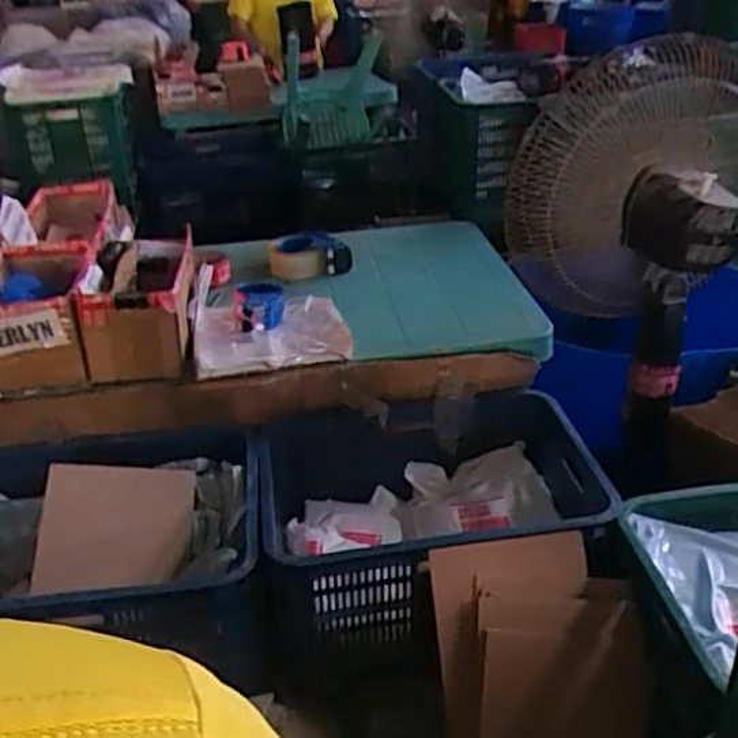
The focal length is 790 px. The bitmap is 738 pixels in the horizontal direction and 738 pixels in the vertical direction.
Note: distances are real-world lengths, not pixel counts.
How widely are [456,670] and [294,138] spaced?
7.101ft

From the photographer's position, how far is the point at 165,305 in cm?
124.0

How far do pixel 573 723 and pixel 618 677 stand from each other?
8.6 cm

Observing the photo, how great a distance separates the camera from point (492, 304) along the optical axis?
151.5 cm

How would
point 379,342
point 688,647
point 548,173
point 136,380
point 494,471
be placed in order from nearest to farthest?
point 688,647 → point 548,173 → point 136,380 → point 494,471 → point 379,342

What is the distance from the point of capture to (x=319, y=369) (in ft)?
4.350

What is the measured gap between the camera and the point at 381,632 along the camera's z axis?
1195mm

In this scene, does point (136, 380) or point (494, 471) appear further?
point (494, 471)

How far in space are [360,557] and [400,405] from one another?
0.349m

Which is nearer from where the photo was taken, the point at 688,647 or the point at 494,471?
the point at 688,647

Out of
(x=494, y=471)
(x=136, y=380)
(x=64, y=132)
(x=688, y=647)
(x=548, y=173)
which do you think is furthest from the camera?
(x=64, y=132)

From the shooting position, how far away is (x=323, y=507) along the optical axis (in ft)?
4.678

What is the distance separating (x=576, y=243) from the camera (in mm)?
1293

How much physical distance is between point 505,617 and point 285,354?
1.775 ft

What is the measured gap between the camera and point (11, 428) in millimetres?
1302

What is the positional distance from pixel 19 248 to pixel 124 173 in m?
1.234

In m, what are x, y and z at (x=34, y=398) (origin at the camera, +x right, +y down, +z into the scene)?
(-0.547, 0.048, 1.294)

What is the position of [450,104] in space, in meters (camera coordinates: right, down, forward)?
(0.245, -0.802, 2.394)

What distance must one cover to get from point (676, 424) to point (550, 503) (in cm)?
25.6

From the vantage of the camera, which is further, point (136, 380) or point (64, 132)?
point (64, 132)

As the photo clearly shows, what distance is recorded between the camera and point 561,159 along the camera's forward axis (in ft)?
3.613

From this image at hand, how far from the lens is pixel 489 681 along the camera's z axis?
104.5cm

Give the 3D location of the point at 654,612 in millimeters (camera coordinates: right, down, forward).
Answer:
(391, 333, 1083)
